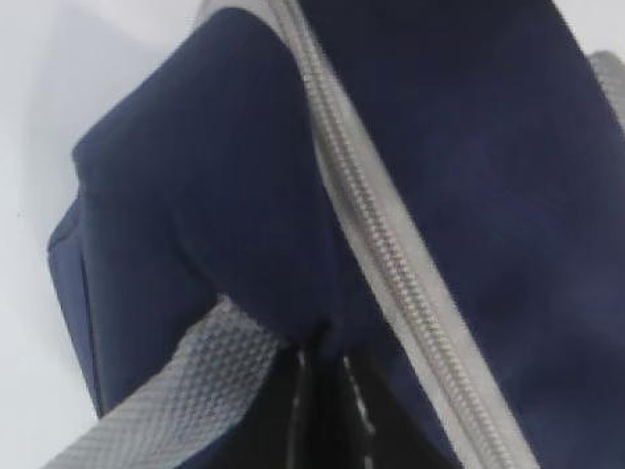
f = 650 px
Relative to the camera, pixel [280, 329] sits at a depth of 11.2cm.
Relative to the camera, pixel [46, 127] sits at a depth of 29.9cm.
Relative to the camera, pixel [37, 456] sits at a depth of 29.7cm.
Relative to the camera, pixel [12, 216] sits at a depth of 30.1cm.
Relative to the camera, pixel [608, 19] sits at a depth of 38.9cm.
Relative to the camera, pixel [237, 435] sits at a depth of 8.7cm.
